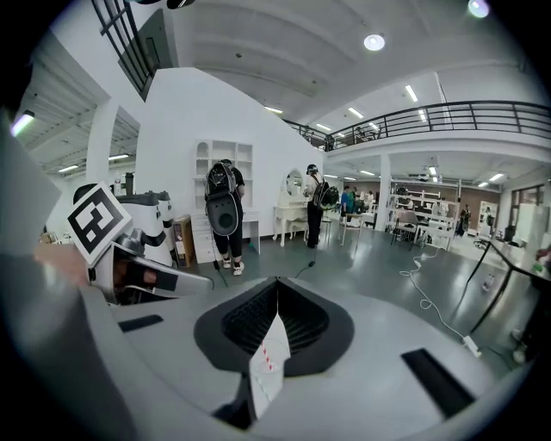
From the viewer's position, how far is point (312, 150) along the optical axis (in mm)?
3000

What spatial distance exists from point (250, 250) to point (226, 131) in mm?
2211

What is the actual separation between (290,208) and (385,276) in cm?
193.9

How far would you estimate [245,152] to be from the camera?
7.139 ft

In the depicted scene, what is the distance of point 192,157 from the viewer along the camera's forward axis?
6.021ft

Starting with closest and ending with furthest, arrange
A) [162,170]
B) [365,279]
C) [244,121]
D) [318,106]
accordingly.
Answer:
[365,279], [162,170], [244,121], [318,106]

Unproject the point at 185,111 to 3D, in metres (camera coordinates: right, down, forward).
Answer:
(-1.626, -1.863, 1.637)

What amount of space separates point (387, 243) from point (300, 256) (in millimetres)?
2367

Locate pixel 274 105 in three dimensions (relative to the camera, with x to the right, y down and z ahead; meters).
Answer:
(-0.189, -6.245, 6.003)

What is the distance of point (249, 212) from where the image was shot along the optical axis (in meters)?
1.98

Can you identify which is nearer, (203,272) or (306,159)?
(203,272)

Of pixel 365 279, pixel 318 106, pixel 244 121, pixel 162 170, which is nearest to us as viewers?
pixel 365 279

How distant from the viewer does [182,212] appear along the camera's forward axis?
6.178 feet

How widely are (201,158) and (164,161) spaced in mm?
680

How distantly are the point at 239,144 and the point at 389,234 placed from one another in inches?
181.28

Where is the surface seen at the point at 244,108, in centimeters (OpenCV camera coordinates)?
(-64.1, -212.3, 209.4)

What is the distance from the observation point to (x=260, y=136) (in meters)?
2.31

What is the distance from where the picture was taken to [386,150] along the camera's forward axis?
9.557ft

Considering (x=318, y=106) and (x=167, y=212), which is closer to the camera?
(x=167, y=212)

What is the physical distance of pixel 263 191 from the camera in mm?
2548

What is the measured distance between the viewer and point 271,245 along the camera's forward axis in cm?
254.2

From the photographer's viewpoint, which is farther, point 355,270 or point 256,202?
point 256,202

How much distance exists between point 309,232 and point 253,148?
1911mm
